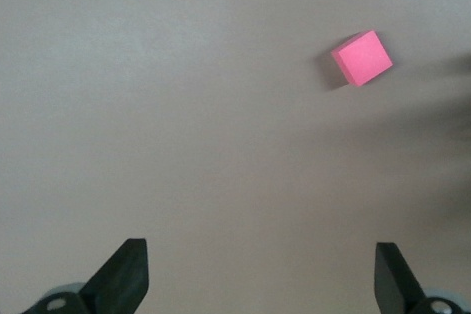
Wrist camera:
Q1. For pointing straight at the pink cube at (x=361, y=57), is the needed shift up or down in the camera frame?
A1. Shift up, then it points at the pink cube at (x=361, y=57).

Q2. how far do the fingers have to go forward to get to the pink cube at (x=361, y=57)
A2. That'd be 0.400m.

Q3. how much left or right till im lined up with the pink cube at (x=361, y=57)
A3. Just about 0.117m to the right.

